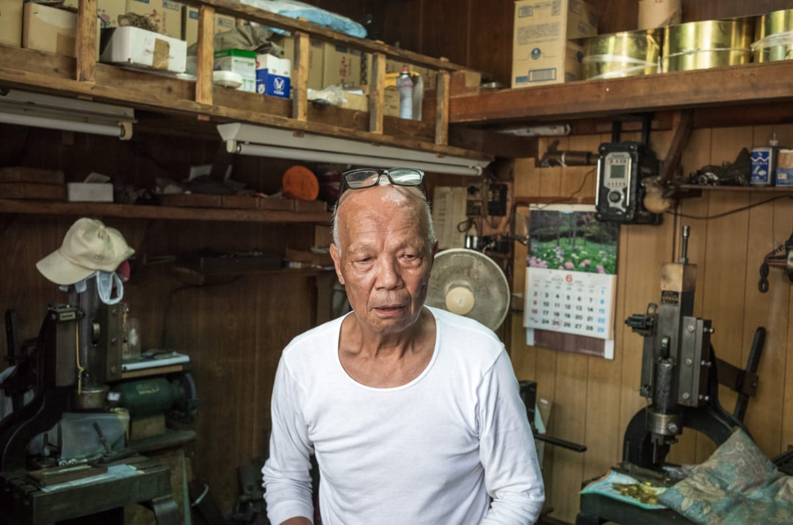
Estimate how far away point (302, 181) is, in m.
4.586
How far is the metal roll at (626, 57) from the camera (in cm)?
374.2
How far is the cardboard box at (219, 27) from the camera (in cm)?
375.2
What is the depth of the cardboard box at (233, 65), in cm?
337.1
